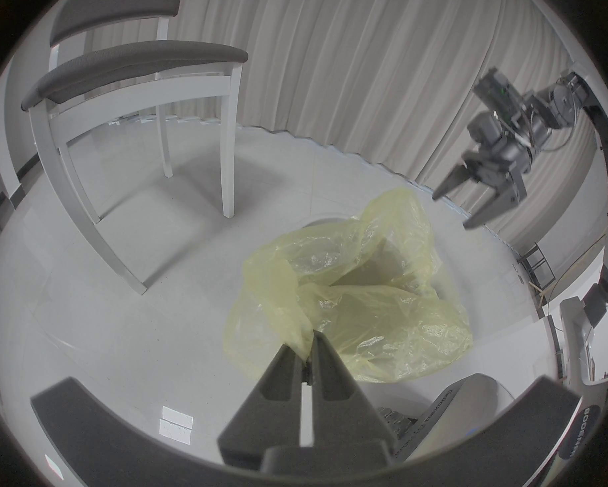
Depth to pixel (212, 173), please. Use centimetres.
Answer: about 66.8 centimetres
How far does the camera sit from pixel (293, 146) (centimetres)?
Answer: about 104.2 centimetres
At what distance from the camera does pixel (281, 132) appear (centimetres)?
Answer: about 118.1 centimetres
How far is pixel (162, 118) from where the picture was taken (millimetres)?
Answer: about 416 millimetres
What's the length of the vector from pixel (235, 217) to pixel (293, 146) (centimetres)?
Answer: about 75.1 centimetres
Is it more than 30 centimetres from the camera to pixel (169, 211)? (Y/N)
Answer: Y
